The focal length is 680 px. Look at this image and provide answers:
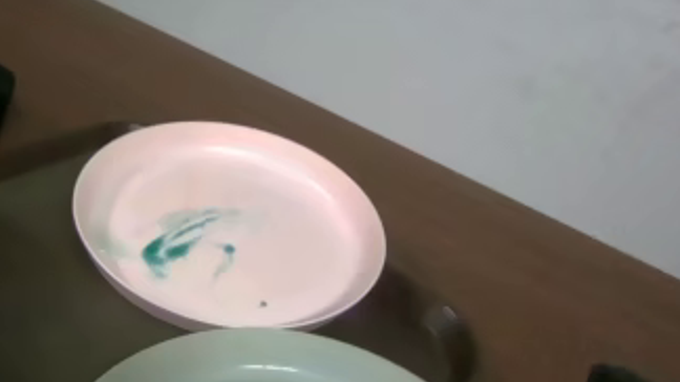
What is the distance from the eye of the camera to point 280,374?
332 mm

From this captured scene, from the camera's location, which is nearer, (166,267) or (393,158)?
(166,267)

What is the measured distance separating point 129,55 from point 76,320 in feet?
1.200

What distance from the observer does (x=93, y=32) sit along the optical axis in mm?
646

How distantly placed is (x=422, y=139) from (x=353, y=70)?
0.092 meters

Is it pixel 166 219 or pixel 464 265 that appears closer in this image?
pixel 166 219

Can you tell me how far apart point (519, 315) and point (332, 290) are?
0.488ft

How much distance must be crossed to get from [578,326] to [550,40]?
234 millimetres

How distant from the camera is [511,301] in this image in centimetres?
49.4

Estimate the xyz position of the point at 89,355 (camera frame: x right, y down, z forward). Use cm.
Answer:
(-11.9, 7.8, 31.6)

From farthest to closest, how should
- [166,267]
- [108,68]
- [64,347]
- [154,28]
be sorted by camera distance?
[154,28]
[108,68]
[166,267]
[64,347]

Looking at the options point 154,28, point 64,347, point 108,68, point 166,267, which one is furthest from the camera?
point 154,28

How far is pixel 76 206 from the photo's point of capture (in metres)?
0.370

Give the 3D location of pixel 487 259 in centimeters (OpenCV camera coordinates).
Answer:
(10.8, 5.0, 53.2)

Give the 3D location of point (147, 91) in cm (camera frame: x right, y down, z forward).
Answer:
(-16.9, -8.7, 57.9)

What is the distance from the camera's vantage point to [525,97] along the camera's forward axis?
607 mm

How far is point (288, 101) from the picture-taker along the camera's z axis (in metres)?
0.664

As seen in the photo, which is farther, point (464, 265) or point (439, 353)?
point (464, 265)

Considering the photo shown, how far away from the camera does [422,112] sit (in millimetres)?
645

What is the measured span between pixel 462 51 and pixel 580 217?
17.8cm

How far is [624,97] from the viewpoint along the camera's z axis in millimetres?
580

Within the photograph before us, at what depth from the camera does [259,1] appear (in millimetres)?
662

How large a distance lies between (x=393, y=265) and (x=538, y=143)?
0.215 meters
